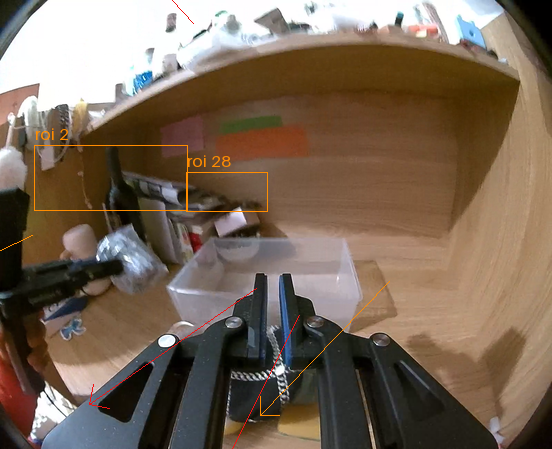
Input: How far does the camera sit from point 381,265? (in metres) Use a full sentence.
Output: Point 381,265 appears at a camera distance of 0.392 m.
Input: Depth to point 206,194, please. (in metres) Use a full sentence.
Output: In this image, the depth of point 206,194 is roughly 0.475 m.
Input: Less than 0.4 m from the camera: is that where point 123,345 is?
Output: Yes
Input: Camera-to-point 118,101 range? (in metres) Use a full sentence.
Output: The distance between the camera and point 118,101 comes out to 0.283 m.
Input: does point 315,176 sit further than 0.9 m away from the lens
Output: No
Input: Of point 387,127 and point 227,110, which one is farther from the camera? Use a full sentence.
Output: Of point 227,110 and point 387,127, the one with the larger depth is point 227,110.
